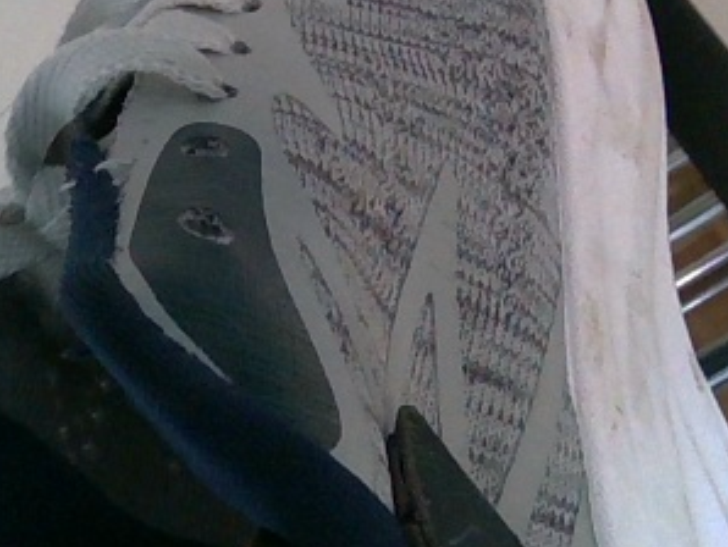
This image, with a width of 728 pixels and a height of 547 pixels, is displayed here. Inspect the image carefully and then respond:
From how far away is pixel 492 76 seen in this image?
0.145 metres

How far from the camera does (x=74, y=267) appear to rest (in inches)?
3.53

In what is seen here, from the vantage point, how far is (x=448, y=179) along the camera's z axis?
12.9 centimetres

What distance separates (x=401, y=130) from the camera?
129 millimetres

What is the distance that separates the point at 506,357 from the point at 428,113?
36 mm

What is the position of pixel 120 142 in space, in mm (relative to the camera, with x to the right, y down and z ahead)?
(-27, -15, 107)

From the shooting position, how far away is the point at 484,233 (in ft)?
0.422

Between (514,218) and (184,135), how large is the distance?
48 mm

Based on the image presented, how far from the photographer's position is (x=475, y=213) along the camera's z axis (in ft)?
0.423

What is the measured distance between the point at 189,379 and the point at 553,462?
5.4 centimetres

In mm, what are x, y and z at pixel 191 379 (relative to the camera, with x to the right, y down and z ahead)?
(-14, 9, 81)

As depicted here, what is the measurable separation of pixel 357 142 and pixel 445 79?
0.079 feet

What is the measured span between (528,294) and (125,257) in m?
0.057

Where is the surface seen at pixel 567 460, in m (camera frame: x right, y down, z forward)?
(0.024, 0.022, 0.120)

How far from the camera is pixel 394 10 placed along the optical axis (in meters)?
0.143

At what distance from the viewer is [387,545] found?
77mm

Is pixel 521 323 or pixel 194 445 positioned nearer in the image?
pixel 194 445

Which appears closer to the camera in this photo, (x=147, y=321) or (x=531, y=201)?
(x=147, y=321)

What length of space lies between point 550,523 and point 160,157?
6.0 cm

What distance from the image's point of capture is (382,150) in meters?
0.125
